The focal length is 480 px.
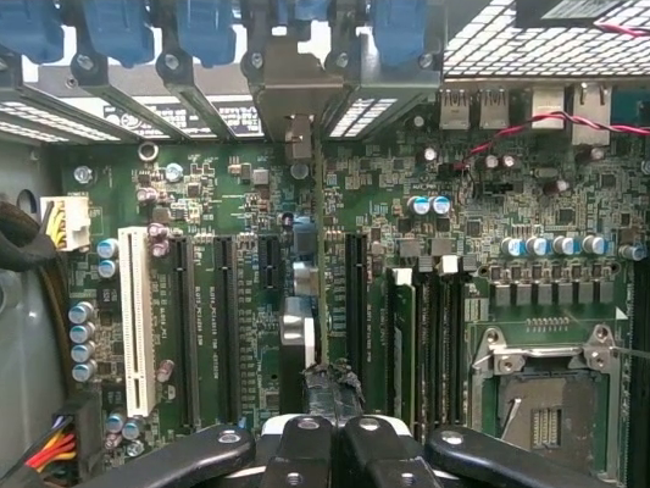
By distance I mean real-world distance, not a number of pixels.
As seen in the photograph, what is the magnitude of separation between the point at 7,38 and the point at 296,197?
140 mm

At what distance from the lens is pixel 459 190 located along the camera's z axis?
0.231 m

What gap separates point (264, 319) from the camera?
23.0 cm

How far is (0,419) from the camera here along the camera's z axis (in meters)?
0.180

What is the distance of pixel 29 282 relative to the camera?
0.664ft

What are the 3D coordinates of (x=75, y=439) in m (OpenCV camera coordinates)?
(-0.109, 0.085, 0.204)

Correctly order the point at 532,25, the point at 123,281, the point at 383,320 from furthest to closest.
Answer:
the point at 383,320, the point at 123,281, the point at 532,25

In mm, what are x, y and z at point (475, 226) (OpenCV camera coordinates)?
(72, -9, 233)

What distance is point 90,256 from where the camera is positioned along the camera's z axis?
219 millimetres

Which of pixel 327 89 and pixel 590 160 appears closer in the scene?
pixel 327 89

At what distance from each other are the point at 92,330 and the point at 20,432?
0.050 meters

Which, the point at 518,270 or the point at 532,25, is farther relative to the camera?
the point at 518,270

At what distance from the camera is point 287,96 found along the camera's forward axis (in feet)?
0.411

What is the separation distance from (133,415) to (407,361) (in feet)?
0.413

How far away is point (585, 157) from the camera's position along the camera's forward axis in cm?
23.4

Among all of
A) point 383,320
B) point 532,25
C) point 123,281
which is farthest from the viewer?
point 383,320

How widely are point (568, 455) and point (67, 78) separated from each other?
272 mm

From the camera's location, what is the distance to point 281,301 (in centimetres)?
22.9

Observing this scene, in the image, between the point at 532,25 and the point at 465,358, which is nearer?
the point at 532,25

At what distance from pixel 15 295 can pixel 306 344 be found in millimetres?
119

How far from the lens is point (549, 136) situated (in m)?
0.215

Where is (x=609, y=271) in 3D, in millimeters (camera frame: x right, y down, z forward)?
(140, 13, 240)

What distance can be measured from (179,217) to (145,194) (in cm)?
1.8
